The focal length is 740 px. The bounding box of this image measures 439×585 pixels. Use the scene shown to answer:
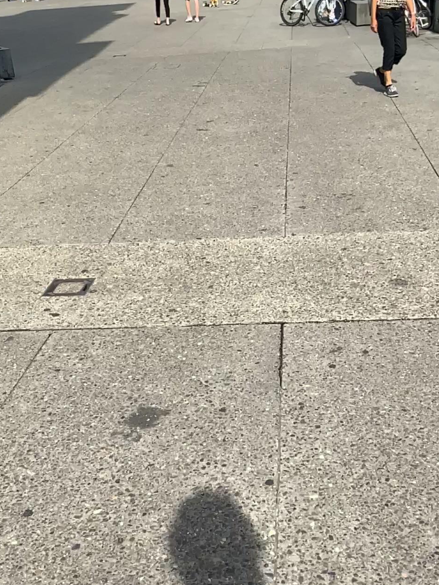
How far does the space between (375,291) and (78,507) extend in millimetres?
1985

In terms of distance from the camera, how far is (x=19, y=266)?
4.53 metres

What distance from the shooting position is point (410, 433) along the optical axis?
2.59m

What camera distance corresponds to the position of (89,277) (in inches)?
169

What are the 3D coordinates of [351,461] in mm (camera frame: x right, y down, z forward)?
(441, 568, 2478)

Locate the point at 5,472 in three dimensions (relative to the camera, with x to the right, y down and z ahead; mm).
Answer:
(-738, 620, 2569)

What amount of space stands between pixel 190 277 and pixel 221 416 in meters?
1.48

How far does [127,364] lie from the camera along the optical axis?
3.25 meters

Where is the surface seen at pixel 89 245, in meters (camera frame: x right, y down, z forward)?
(-0.83, -0.30, 4.75)

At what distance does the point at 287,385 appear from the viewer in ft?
9.75

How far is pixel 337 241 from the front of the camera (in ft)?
14.5

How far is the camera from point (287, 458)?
2.53 metres

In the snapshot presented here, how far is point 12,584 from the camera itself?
2076mm

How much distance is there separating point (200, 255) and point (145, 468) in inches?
82.0

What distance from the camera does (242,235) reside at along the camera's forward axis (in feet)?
15.3
